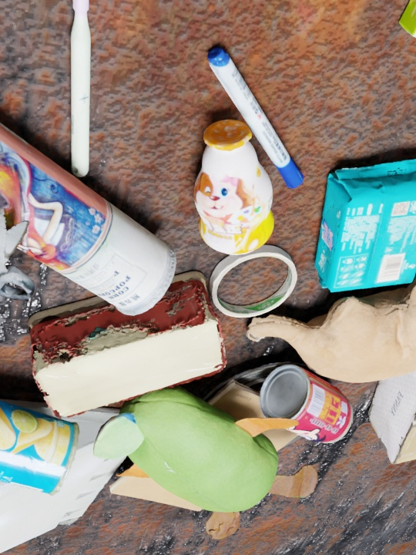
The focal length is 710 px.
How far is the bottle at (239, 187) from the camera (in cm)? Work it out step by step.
Endpoints: (231, 119), (235, 255)
Physical size ≈ 10.8 cm
Size in the image = √((235 − 231)² + (255 − 119)²) = 136 px
Depth = focal length × physical size / size in the image = 710 × 10.8 / 136 = 56.4 cm
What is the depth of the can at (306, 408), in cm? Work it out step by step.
Endpoints: (262, 382), (347, 432)
Physical size ≈ 10.8 cm
Size in the image = √((347 − 262)² + (432 − 382)²) = 99 px
Depth = focal length × physical size / size in the image = 710 × 10.8 / 99 = 77.5 cm
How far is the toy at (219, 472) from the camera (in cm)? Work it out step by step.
Endpoints: (111, 486), (315, 484)
Physical size ≈ 21.2 cm
Size in the image = √((315 − 111)² + (486 − 484)²) = 204 px
Depth = focal length × physical size / size in the image = 710 × 21.2 / 204 = 73.8 cm
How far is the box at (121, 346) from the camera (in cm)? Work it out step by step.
Endpoints: (32, 371), (218, 321)
Physical size ≈ 17.7 cm
Size in the image = √((218 − 32)² + (371 − 321)²) = 193 px
Depth = focal length × physical size / size in the image = 710 × 17.7 / 193 = 65.1 cm
